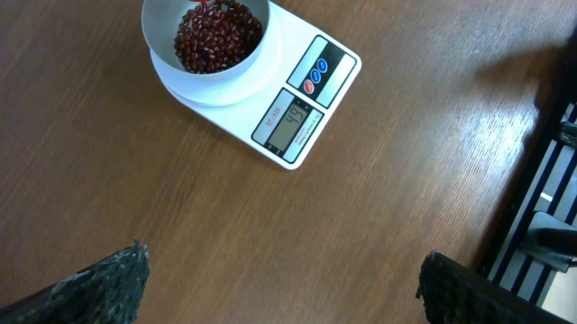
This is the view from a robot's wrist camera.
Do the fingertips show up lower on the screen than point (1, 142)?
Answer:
yes
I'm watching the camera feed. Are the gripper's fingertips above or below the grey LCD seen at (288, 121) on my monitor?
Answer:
below
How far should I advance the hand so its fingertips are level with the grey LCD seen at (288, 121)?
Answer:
roughly 24.0 centimetres
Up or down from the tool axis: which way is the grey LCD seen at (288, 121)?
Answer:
down
